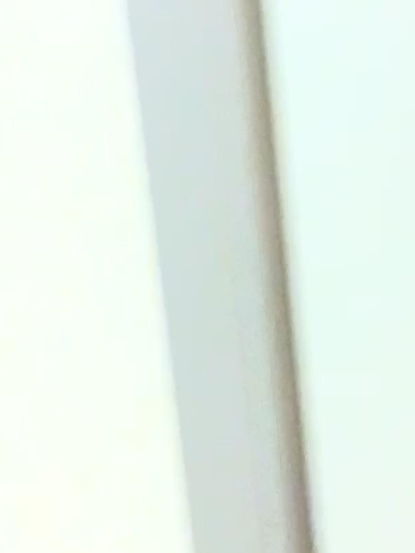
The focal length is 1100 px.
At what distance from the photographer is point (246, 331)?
719 millimetres

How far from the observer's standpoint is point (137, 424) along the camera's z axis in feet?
3.35

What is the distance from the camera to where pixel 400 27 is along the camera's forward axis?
46 centimetres

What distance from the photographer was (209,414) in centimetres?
79

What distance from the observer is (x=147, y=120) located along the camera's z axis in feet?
2.54

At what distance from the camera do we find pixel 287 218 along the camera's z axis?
63 centimetres

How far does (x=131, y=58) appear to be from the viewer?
0.75m

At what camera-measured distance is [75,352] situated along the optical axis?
3.51 ft
